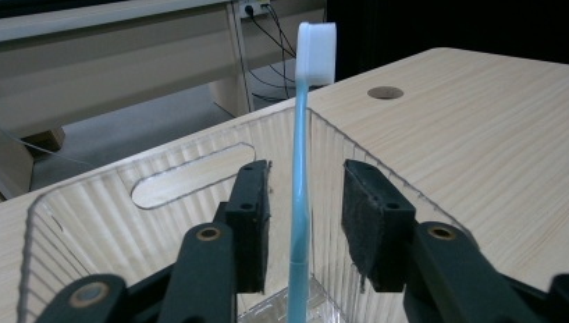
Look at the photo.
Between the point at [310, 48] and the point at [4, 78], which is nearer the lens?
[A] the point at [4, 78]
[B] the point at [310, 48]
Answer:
[B]
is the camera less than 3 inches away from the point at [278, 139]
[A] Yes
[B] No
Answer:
[B]
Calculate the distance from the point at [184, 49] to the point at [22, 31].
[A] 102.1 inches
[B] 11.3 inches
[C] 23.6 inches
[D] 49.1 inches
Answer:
[C]
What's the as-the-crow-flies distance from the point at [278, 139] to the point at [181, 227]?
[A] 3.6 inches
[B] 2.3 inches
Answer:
[B]
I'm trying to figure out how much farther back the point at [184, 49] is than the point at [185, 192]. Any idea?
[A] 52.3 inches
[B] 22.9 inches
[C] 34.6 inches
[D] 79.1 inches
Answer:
[A]
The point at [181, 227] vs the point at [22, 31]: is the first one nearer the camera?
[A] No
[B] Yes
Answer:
[B]
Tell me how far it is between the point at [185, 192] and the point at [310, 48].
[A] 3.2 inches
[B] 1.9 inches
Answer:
[A]
